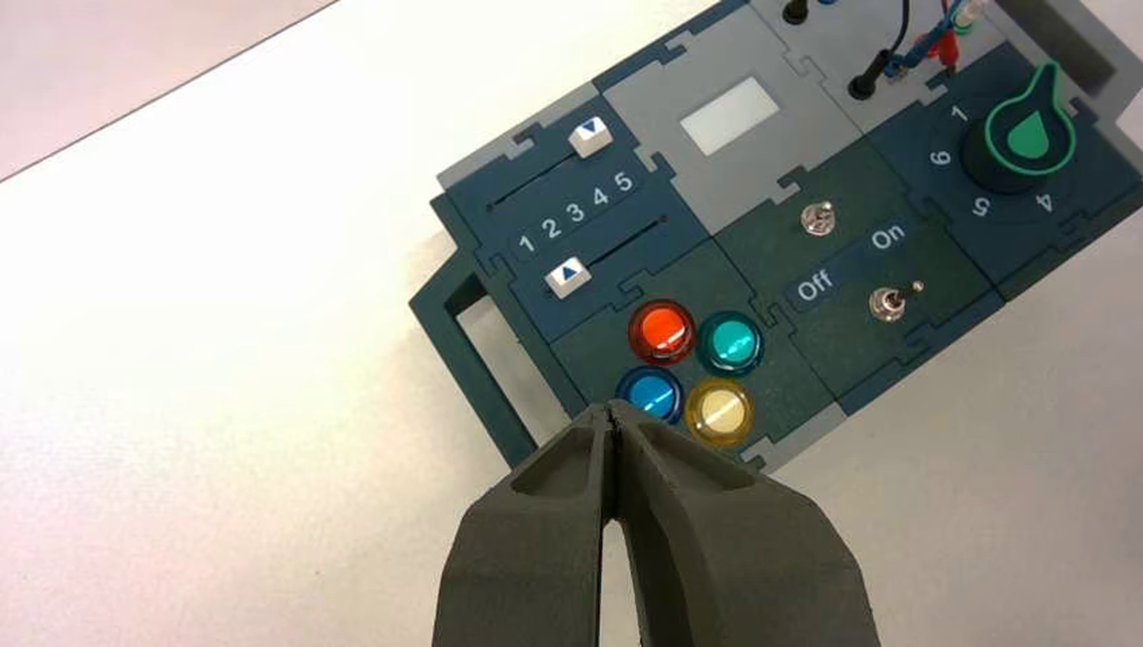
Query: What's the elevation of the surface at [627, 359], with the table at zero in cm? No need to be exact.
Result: 8cm.
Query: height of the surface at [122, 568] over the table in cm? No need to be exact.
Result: 0cm.
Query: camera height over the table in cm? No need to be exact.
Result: 36cm.
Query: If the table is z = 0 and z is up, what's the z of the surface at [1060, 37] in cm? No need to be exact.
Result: 7cm.
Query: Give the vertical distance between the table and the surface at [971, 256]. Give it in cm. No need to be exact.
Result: 8cm.
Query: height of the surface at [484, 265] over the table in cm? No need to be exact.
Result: 8cm.
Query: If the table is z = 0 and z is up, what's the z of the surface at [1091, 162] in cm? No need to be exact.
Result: 8cm.
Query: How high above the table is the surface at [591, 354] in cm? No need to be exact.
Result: 8cm.
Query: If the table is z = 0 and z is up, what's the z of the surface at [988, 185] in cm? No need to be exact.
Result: 8cm.
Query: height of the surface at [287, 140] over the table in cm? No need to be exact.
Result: 0cm.
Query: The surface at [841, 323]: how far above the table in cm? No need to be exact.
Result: 8cm.
